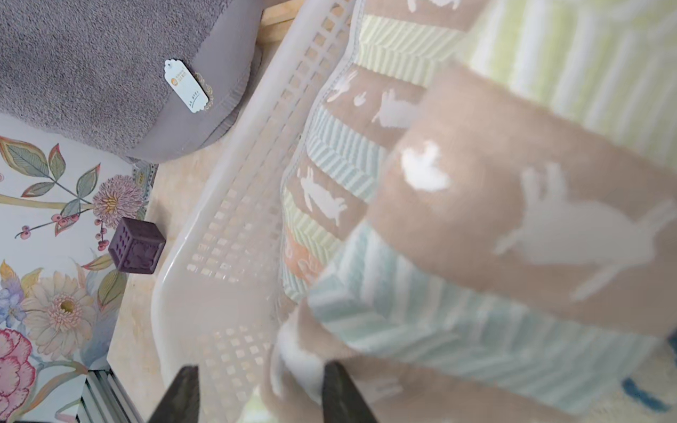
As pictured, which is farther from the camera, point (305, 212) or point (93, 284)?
point (93, 284)

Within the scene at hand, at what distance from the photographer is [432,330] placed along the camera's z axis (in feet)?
0.317

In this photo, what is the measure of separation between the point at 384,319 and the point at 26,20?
0.452m

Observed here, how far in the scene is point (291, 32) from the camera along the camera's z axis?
0.235 m

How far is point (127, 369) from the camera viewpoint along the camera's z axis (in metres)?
0.488

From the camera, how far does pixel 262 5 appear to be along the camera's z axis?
13.61 inches

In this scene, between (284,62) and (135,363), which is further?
(135,363)

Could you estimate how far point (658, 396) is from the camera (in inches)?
5.46

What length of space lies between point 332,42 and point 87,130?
0.355 m

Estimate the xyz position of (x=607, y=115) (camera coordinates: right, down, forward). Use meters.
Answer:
(0.044, -0.015, 0.071)

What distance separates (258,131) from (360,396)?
194 millimetres

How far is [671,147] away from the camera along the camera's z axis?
0.243 feet

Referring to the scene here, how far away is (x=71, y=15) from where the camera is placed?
0.319m

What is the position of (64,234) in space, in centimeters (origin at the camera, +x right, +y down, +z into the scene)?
(-44.4, 3.7, 50.2)

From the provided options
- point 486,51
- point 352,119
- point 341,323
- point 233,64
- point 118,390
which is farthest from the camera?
point 118,390

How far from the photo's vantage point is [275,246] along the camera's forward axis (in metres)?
0.321

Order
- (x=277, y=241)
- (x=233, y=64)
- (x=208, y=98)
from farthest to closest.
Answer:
(x=208, y=98) → (x=233, y=64) → (x=277, y=241)

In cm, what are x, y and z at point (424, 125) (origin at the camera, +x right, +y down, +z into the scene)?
(1.7, -1.7, 8.1)

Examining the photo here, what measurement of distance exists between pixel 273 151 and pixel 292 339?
175 millimetres

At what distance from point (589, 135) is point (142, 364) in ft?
1.810

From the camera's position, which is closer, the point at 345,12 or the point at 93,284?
the point at 345,12

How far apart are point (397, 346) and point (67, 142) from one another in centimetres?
60.3

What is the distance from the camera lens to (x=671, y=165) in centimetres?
7.6
